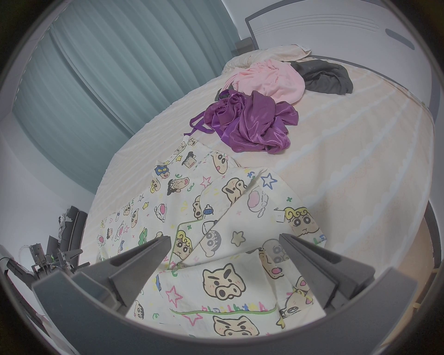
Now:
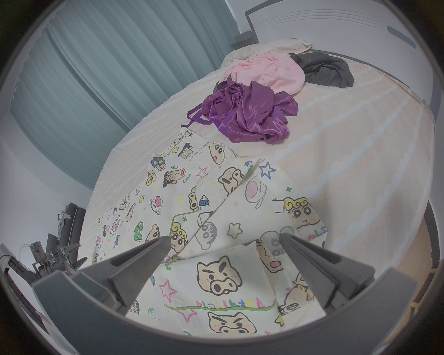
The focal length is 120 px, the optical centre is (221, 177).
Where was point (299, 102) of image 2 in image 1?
[299, 111]
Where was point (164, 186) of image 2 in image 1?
[168, 194]
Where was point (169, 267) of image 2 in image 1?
[175, 274]
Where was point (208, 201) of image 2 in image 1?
[212, 210]
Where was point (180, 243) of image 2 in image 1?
[185, 251]
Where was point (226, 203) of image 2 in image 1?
[230, 212]
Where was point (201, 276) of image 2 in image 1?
[206, 282]
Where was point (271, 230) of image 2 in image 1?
[272, 238]
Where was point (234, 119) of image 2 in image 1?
[236, 129]
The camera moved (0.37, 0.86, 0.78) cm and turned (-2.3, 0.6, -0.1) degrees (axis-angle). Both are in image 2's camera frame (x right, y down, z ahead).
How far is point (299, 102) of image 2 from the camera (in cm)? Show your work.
Match in image 1: (299, 111)
Lens distortion: too large to triangulate
Depth ≈ 23.0 cm
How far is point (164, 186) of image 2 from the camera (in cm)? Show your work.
Match in image 1: (168, 194)
Lens distortion: small
Corrected for the turn = (168, 194) rotated by (2.3, -0.6, 0.1) degrees = (167, 189)
Shift in x = 167 - 164 = 3 px, too small to triangulate
Depth ≈ 25.4 cm
